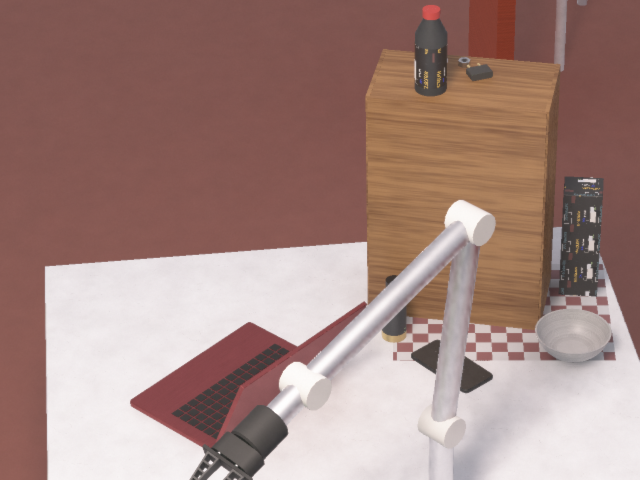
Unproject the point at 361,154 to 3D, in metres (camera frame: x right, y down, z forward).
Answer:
(0.106, -0.217, 5.804)

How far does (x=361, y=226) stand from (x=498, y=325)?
1.427 meters

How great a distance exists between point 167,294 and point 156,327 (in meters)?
0.104

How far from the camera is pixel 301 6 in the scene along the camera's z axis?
6.462m

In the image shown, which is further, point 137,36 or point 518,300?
point 137,36

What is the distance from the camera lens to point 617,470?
3797 mm

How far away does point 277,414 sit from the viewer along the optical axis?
3.270m

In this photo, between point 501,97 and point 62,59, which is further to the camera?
point 62,59

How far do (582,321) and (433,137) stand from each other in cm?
45.3

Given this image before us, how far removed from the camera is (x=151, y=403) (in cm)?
395.1

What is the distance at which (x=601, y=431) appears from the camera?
3.882 m

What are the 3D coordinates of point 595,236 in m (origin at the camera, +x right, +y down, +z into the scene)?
(0.498, -0.006, 4.130)

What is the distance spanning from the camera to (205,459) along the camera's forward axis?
3263 mm

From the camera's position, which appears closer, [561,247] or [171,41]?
[561,247]

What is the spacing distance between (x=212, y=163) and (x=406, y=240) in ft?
5.818

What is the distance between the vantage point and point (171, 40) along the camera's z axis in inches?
248.57

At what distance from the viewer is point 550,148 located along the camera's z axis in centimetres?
396.8
